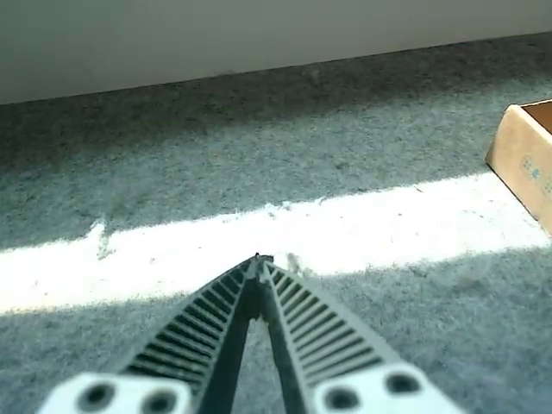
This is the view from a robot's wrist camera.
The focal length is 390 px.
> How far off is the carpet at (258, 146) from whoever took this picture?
336 millimetres.
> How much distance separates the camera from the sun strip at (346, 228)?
268 millimetres.
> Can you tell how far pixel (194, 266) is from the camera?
253 millimetres.
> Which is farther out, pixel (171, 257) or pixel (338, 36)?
Pixel (338, 36).
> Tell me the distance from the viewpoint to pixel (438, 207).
277 millimetres.
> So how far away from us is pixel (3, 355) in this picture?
218 millimetres.
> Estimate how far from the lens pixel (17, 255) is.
267 millimetres.
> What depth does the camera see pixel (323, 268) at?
247 millimetres.
